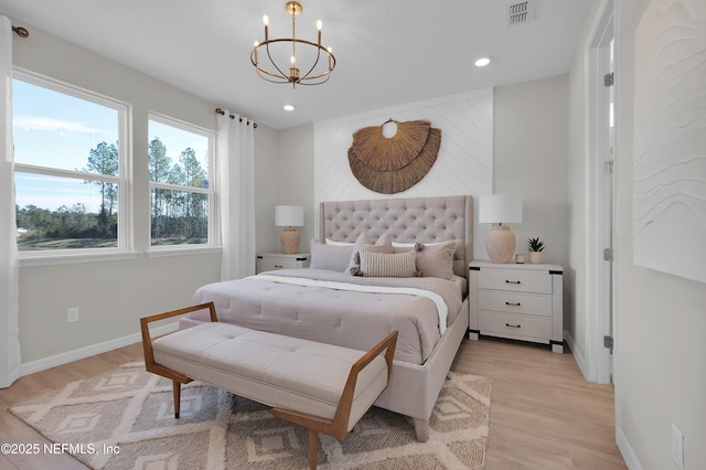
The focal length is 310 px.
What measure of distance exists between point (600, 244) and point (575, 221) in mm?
592

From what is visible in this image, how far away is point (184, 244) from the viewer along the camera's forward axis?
12.2ft

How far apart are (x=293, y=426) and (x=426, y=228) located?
8.31 ft

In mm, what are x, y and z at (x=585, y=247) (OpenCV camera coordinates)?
(1736, 95, 2354)

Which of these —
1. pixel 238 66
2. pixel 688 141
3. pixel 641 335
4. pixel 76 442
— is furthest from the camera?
pixel 238 66

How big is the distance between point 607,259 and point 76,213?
14.1 feet

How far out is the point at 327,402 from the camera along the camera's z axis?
1.30 metres

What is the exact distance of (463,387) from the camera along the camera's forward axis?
214cm

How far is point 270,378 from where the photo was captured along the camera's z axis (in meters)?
1.44

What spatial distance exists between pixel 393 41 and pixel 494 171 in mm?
1745

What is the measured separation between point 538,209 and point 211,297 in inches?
126

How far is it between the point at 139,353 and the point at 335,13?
3.24 meters

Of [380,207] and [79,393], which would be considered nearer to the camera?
[79,393]

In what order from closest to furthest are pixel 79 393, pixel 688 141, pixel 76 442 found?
1. pixel 688 141
2. pixel 76 442
3. pixel 79 393

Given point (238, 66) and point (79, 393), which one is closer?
point (79, 393)

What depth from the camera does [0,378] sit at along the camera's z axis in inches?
86.0

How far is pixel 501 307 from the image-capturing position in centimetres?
296

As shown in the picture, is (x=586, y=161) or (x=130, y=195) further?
(x=130, y=195)

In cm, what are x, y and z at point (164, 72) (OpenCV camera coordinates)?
(-187, -162, 313)

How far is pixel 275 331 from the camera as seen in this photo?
2.05 meters

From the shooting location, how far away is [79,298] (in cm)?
271

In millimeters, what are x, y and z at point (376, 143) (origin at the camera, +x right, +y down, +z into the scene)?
(304, -1166, 4031)

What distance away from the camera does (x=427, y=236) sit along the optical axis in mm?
3645
